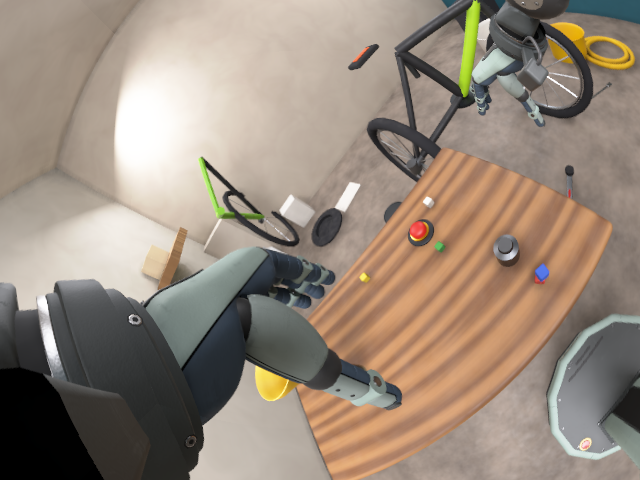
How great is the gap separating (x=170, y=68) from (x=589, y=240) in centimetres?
281.8

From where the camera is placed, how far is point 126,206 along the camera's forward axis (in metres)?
2.033

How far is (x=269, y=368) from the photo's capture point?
7.6 centimetres

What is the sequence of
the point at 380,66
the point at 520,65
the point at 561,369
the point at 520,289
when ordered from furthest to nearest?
1. the point at 380,66
2. the point at 561,369
3. the point at 520,289
4. the point at 520,65

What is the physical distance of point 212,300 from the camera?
67 mm

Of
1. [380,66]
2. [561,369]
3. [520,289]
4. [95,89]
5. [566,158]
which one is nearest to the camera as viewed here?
[520,289]

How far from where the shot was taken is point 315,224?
239.4 centimetres

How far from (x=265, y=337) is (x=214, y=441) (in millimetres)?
1491

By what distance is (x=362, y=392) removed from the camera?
89 millimetres

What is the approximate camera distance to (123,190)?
1945 mm

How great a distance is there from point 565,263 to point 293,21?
2.749 metres

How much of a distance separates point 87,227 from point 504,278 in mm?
2583

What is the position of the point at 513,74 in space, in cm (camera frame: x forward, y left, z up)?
(16.3, -21.7, 18.6)

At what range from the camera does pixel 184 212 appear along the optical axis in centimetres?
233.8

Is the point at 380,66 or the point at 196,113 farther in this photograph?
the point at 380,66

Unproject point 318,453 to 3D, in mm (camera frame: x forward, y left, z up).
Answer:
(1213, 10, -1474)

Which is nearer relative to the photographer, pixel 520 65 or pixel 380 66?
pixel 520 65

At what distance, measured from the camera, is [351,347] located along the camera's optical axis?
1.746 ft

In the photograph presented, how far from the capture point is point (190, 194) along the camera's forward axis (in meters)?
2.275

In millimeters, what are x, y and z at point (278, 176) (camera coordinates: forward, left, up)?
(2534, 449, 687)

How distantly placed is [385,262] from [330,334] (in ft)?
0.773

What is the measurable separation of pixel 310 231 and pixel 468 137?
68.24 inches

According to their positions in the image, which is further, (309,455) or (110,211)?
(110,211)
